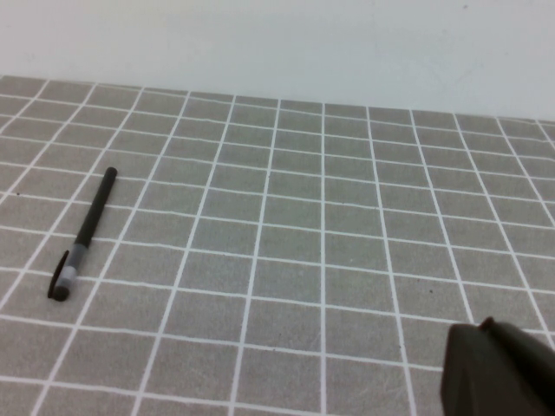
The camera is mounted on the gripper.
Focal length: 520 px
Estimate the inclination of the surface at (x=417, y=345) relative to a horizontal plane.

About 0°

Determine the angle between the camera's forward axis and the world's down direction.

About 53°

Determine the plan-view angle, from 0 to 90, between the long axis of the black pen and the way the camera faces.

About 5°

